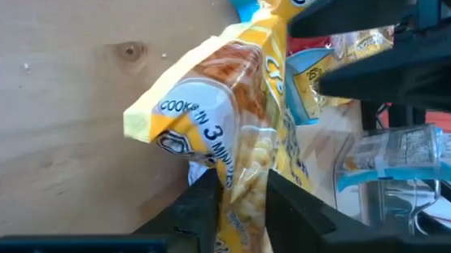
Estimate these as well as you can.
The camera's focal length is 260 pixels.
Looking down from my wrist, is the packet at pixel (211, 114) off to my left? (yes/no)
yes
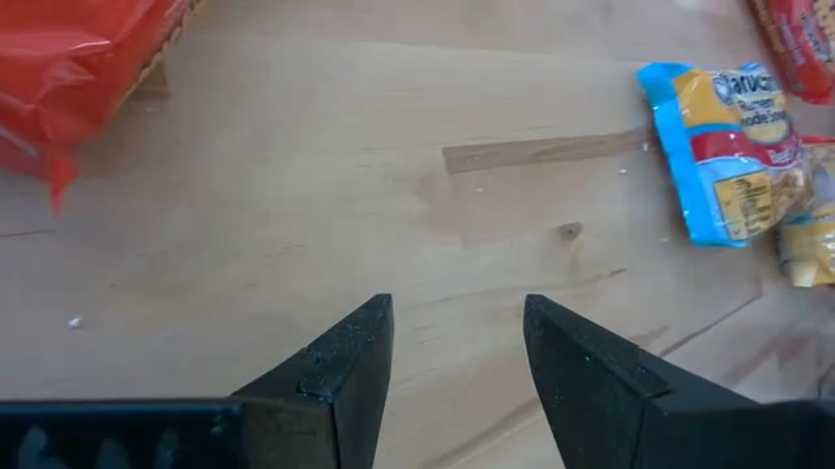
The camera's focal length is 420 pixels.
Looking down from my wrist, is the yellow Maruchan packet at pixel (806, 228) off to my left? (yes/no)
no
